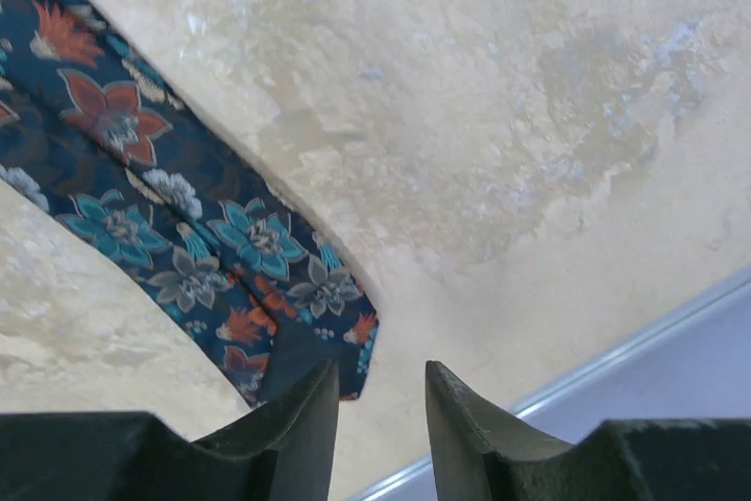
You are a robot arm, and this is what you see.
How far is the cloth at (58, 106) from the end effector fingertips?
147 millimeters
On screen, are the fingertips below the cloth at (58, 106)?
yes
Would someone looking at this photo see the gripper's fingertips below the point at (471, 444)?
no
